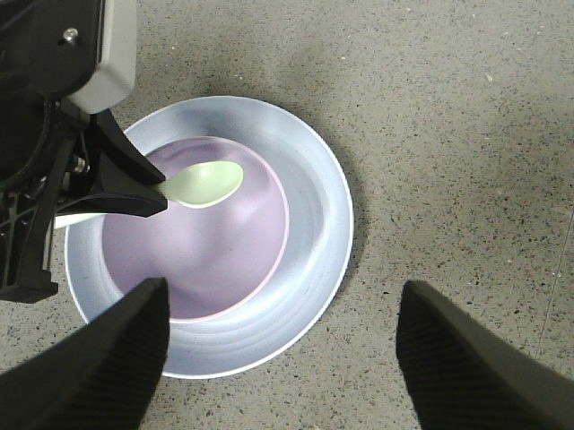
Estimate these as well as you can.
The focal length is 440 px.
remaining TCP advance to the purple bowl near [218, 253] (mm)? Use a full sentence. Ignoring sideways offset, the purple bowl near [218, 253] is ahead of the fingertips along the tool axis by 198 mm.
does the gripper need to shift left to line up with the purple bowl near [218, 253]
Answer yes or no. Yes.
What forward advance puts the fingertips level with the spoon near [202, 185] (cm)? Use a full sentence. For the fingertips to be even with the spoon near [202, 185], the arm must advance 17.3 cm.
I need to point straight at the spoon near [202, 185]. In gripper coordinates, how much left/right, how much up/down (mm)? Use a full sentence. Move the gripper 54 mm to the left and 25 mm down.
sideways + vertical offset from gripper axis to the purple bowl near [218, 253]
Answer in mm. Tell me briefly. Shift 50 mm to the left and 87 mm down.
